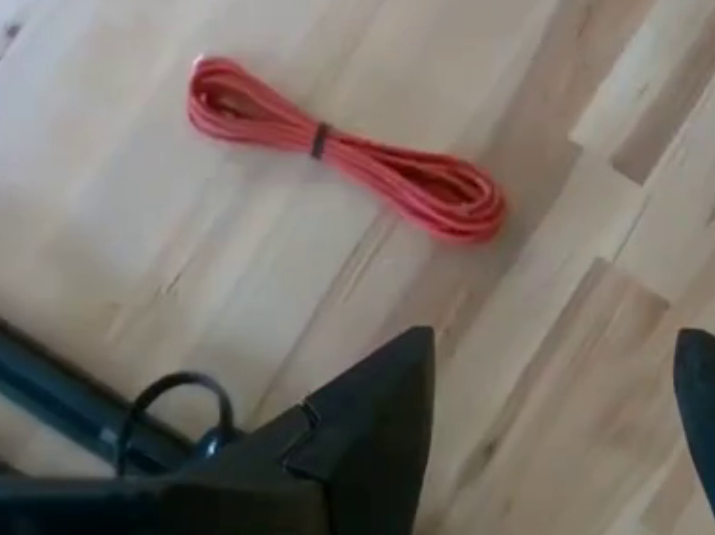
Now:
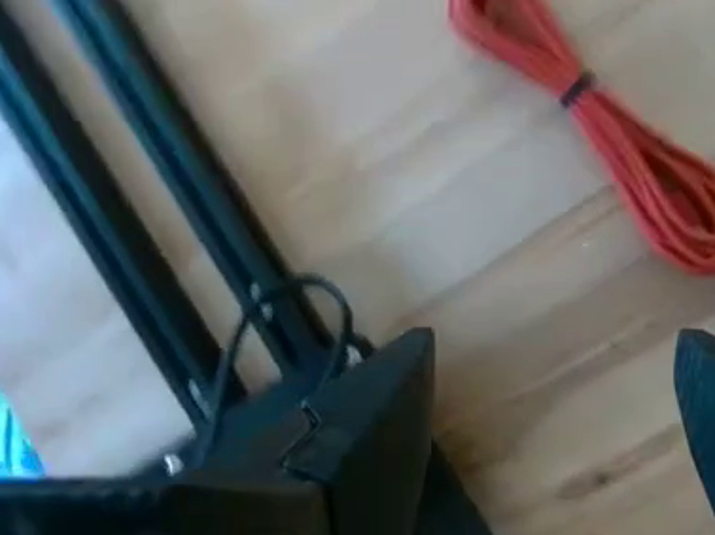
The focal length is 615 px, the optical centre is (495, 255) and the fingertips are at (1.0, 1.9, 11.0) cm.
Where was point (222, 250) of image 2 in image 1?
[57, 412]
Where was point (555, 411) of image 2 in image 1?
[435, 404]
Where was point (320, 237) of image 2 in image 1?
[150, 361]
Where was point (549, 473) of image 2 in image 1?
[449, 468]
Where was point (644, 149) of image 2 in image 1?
[394, 164]
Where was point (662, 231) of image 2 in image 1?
[435, 219]
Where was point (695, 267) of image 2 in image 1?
[472, 235]
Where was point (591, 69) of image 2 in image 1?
[324, 121]
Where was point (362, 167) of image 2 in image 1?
[169, 282]
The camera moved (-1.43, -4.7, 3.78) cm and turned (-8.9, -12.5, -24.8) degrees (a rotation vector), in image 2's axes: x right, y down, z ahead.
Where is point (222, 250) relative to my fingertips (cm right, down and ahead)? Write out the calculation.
Same point in image 1: (57, 412)
Lens distortion: small
Without the rotation = (57, 412) rotated by (8.9, 12.5, 24.8) degrees = (231, 158)
Parallax in y = 158 − 250 = -92 px
Pixels from centre = 158 − 255 = -97 px
Depth = (focal length × move down − pixels from centre × move ahead) / parallax = (615 × (-4.7) − (-97) × 3.78) / (-92) = (-2890.5 − (-366.66)) / (-92) = -2523.84 / (-92) = 27.4 cm
Right of the camera = (x − centre x) × depth / focal length = (222 − 495) × 27.4 / 615 = -12.2 cm
Down from the camera = (y − centre y) × depth / focal length = (250 − 255) × 27.4 / 615 = -0.2 cm
Offset = (right, down, depth) − fingertips = (-12.2, -0.2, 27.4) − (1.0, 1.9, 11.0) = (-13.2, -2.1, 16.4) cm
Between the fingers? no
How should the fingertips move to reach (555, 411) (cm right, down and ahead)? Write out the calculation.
Same point in image 1: (435, 404)
Lens distortion: small
Without the rotation = (435, 404) rotated by (8.9, 12.5, 24.8) degrees = (530, 298)
Parallax in y = 298 − 411 = -113 px
Pixels from centre = 298 − 255 = 43 px
Depth = (focal length × move down − pixels from centre × move ahead) / parallax = (615 × (-4.7) − 43 × 3.78) / (-113) = (-2890.5 − 162.54) / (-113) = -3053.04 / (-113) = 27.0 cm
Right of the camera = (x − centre x) × depth / focal length = (555 − 495) × 27.0 / 615 = 2.6 cm
Down from the camera = (y − centre y) × depth / focal length = (411 − 255) × 27.0 / 615 = 6.8 cm
Offset = (right, down, depth) − fingertips = (2.6, 6.8, 27.0) − (1.0, 1.9, 11.0) = (1.6, 4.9, 16.0) cm
Between the fingers? no
